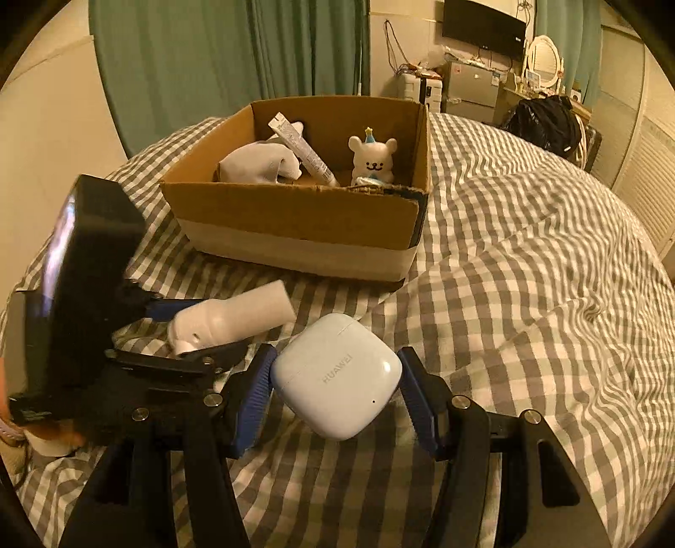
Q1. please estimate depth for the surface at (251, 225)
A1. 18.4 centimetres.

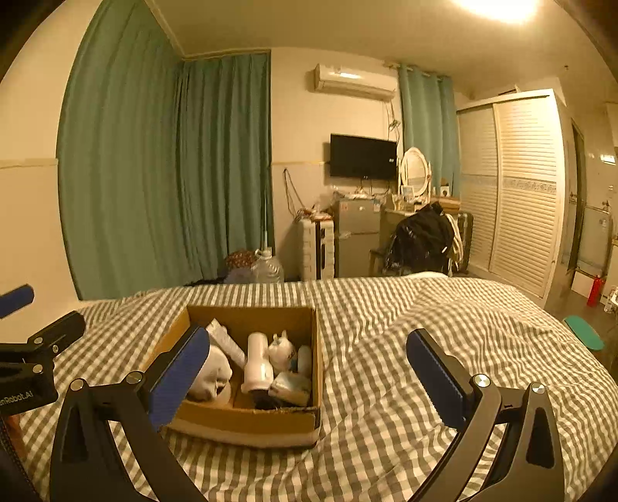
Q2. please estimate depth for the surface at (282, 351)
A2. 33.9 centimetres.

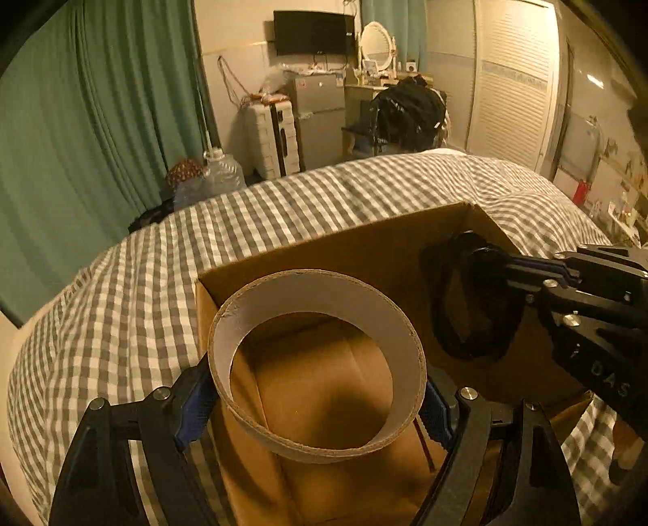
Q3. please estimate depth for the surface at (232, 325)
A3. 10.5 centimetres.

